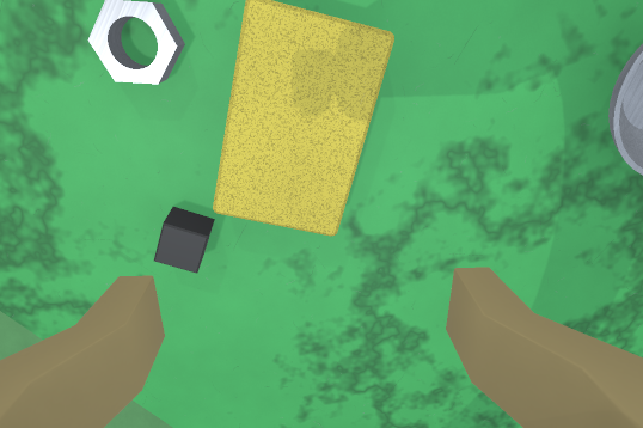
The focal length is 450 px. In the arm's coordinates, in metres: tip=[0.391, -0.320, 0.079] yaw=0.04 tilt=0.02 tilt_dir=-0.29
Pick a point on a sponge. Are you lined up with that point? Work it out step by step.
Sponge: pixel (298, 115)
Spot straight below the gripper: (295, 144)
Offset right in the picture ≈ 0.002 m
Offset up in the picture ≈ 0.015 m
Picture right, in the arm's axes = (cos(yaw), sin(yaw)) = (cos(0.04), sin(0.04)) = (0.999, 0.040)
Picture up, in the arm's axes = (-sin(yaw), cos(yaw)) = (-0.040, 0.999)
Move = offset right * picture right + offset up * picture up = 0.002 * (0.999, 0.040) + 0.015 * (-0.040, 0.999) = (0.001, 0.015) m
Goal = tip + move = (0.391, -0.320) + (0.001, 0.015) = (0.392, -0.305) m
Length of the move = sqrt(0.001^2 + 0.015^2) = 0.015 m
Lined up (within 0.02 m)? 0.015 < 0.02, so yes
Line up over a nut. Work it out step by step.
Nut: pixel (114, 47)
Spot straight below the gripper: (295, 144)
Offset right in the picture ≈ -0.093 m
Offset up in the picture ≈ 0.049 m
Picture right, in the arm's axes = (cos(yaw), sin(yaw)) = (cos(0.04), sin(0.04)) = (0.999, 0.040)
Picture up, in the arm's axes = (-sin(yaw), cos(yaw)) = (-0.040, 0.999)
Move = offset right * picture right + offset up * picture up = -0.093 * (0.999, 0.040) + 0.049 * (-0.040, 0.999) = (-0.095, 0.045) m
Goal = tip + move = (0.391, -0.320) + (-0.095, 0.045) = (0.296, -0.275) m
Length of the move = sqrt((-0.095)^2 + 0.045^2) = 0.105 m
Lined up before the move (within 0.02 m)? 0.105 >= 0.02, so no
